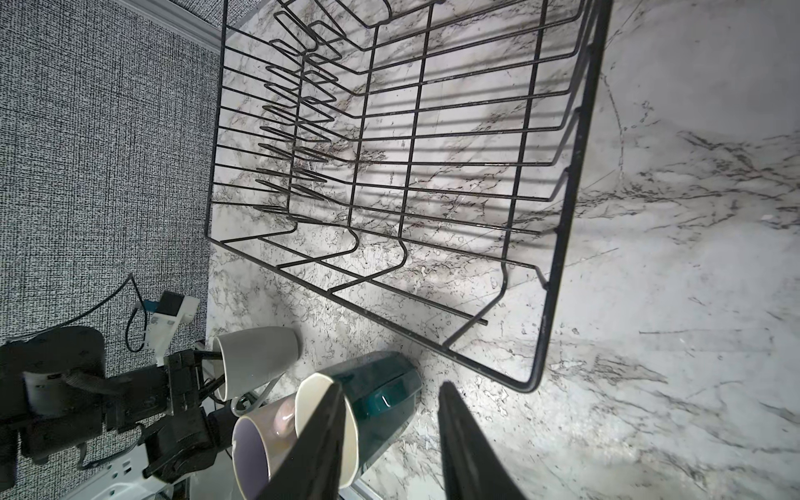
Operator: does the grey mug at pixel (x=259, y=359) fall within 68 cm of gripper tips
1) No
2) Yes
Robot: 2
